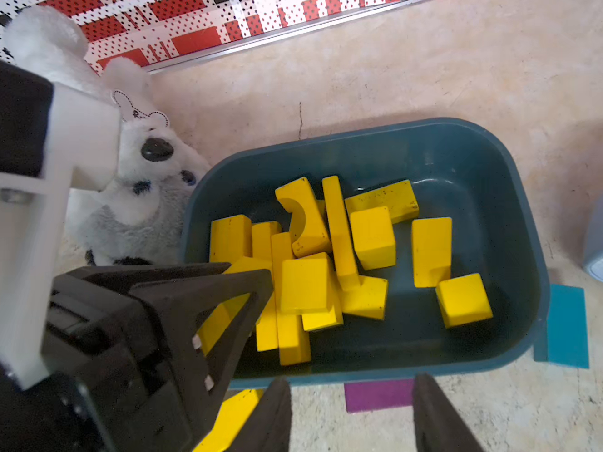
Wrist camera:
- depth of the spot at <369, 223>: 21 cm
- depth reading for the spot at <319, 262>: 20 cm
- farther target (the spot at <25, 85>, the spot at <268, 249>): the spot at <268, 249>
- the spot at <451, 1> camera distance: 34 cm
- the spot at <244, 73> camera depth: 39 cm
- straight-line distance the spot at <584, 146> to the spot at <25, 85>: 36 cm
